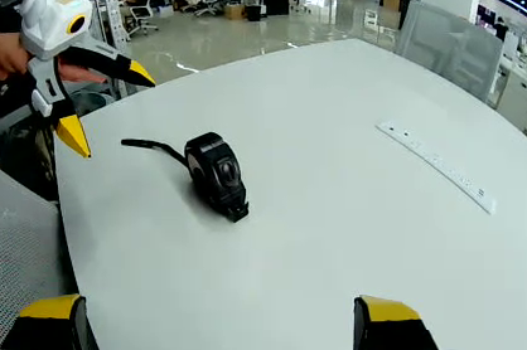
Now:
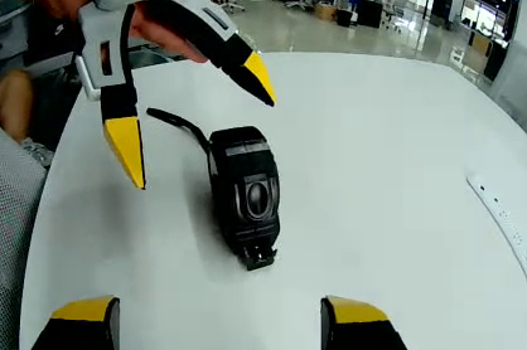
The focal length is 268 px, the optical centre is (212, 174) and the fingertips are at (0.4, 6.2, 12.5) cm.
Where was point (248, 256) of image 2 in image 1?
[232, 212]
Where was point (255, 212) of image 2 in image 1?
[228, 180]
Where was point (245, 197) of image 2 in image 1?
[220, 172]
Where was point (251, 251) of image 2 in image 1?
[233, 208]
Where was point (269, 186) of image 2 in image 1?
[232, 163]
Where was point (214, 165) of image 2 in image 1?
[195, 161]
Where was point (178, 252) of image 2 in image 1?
[185, 225]
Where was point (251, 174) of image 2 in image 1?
[220, 158]
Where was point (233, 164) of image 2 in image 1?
[208, 155]
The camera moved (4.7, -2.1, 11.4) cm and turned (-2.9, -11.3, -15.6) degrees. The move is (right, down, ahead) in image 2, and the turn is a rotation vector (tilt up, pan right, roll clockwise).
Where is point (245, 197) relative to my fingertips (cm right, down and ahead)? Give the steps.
In image 1: (220, 172)
Lens distortion: small
With the camera's turn undone = (220, 172) rotated by (2.9, 11.3, 15.6) degrees = (275, 168)
Parallax in x = 275 - 245 = 30 px
Pixels from centre = 275 - 212 = 63 px
Depth = (focal length · move right - pixels from centre · move ahead) / parallax = (268 · 4.7 - 63 · 11.4) / 30 = (1259.6 - 718.2) / 30 = 541.4 / 30 = 18.0 cm
Right of the camera = (x - centre x) · depth / focal length = (245 - 212) · 18.0 / 268 = 2.2 cm
Down from the camera = (y - centre y) · depth / focal length = (197 - 174) · 18.0 / 268 = 1.5 cm
From the fingertips = (right, down, depth) - fingertips = (2.2, 1.5, 18.0) - (0.4, 6.2, 12.5) = (1.8, -4.7, 5.5) cm
Between the fingers? no
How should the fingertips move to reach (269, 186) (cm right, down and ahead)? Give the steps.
In image 1: (232, 163)
Lens distortion: small
With the camera's turn undone = (232, 163) rotated by (2.9, 11.3, 15.6) degrees = (290, 162)
Parallax in y = 162 - 186 = -24 px
Pixels from centre = 162 - 174 = -12 px
Depth = (focal length · move down - pixels from centre · move ahead) / parallax = (268 · (-2.1) - (-12) · 11.4) / (-24) = (-562.8 - (-136.8)) / (-24) = -426 / (-24) = 17.8 cm
Right of the camera = (x - centre x) · depth / focal length = (269 - 212) · 17.8 / 268 = 3.8 cm
Down from the camera = (y - centre y) · depth / focal length = (186 - 174) · 17.8 / 268 = 0.8 cm
From the fingertips = (right, down, depth) - fingertips = (3.8, 0.8, 17.8) - (0.4, 6.2, 12.5) = (3.4, -5.4, 5.3) cm
Between the fingers? no
